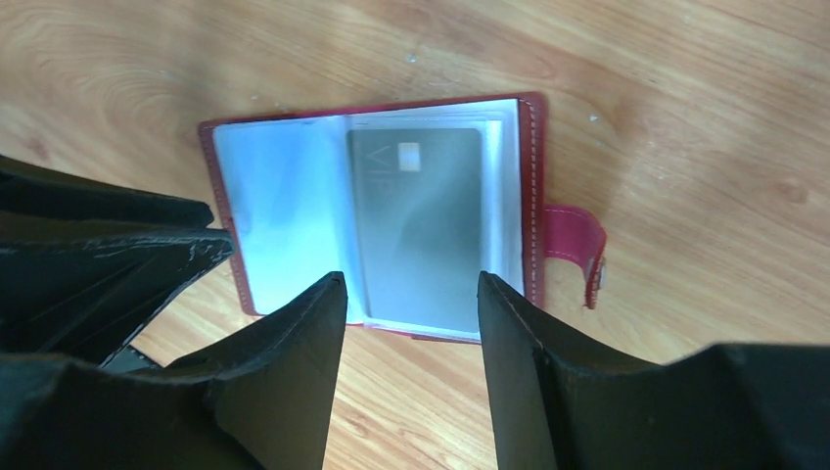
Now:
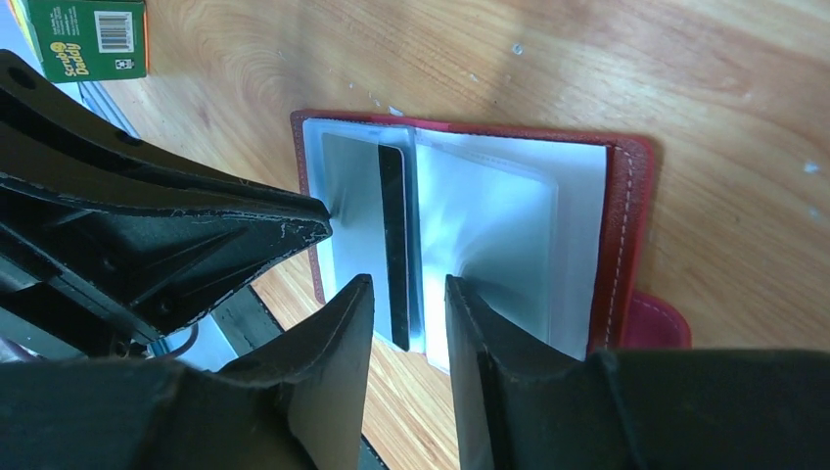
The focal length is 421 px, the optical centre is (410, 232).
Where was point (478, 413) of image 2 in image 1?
on the gripper
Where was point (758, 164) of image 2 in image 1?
[568, 119]
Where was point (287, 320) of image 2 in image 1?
[170, 355]
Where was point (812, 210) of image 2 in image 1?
[597, 141]
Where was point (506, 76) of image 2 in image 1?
[404, 79]
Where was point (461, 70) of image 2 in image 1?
[366, 76]
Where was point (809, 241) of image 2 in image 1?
[599, 160]
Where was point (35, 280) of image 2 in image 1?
out of view
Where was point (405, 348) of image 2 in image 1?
hidden
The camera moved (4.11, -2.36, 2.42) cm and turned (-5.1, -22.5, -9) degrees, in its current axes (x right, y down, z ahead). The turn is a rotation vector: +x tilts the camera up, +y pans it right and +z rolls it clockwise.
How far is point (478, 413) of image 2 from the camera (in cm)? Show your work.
In image 1: it moves with the camera, so can't triangulate
Depth ≈ 7.9 cm
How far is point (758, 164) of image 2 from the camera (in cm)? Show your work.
In image 1: (568, 119)
Lens distortion: small
Corrected for the turn = (568, 119) rotated by (5.1, 22.5, 9) degrees = (841, 88)
Disparity in x = 841 − 758 = 83 px
Pixels from centre = 841 − 410 = 431 px
Depth = (focal length × move right − pixels from centre × move ahead) ÷ disparity = (421 × 4.11 − 431 × 2.42) ÷ 83 = (1730.31 − 1043.02) ÷ 83 = 687.29 ÷ 83 = 8.3 cm
